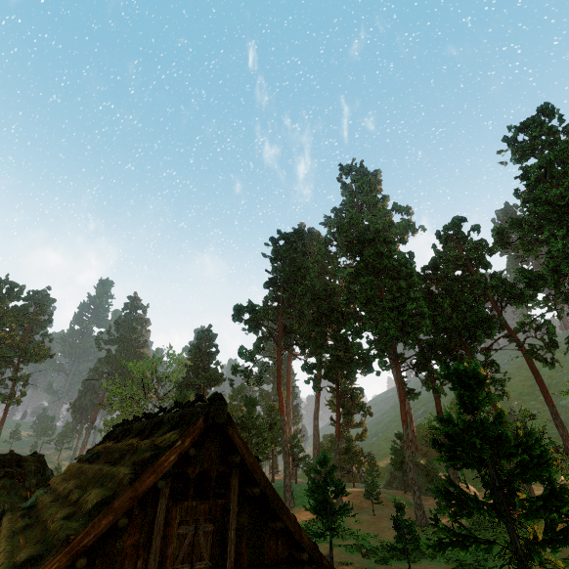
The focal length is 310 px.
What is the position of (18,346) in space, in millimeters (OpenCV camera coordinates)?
(-50158, 11692, 57046)

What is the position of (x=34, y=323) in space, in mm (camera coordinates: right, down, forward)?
(-51504, 7970, 62558)

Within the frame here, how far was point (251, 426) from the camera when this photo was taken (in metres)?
41.7

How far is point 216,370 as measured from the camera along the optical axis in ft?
170

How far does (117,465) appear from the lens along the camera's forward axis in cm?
973

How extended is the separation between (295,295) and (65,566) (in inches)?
1420

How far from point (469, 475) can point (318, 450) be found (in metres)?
21.3

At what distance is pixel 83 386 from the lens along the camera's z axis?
75.8 meters

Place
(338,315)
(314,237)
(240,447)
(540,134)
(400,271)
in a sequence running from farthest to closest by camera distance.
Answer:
(314,237)
(540,134)
(338,315)
(400,271)
(240,447)

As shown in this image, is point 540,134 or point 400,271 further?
point 540,134

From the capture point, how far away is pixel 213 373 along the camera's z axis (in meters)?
49.8

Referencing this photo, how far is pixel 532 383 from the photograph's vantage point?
193 ft

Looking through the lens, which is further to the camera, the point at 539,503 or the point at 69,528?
the point at 539,503

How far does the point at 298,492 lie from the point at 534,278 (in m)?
33.9

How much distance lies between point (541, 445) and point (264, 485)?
9756 mm

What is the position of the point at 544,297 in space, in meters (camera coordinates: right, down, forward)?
(30.70, 1.56, 38.33)

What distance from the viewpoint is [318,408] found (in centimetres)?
5550

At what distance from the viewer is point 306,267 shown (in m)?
46.8

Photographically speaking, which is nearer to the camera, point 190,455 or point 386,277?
point 190,455

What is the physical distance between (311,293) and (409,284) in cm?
1301

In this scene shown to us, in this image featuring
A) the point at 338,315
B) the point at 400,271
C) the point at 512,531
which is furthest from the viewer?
the point at 338,315

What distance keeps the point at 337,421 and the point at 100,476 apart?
30.4 meters

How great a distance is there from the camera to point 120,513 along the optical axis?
6.88m
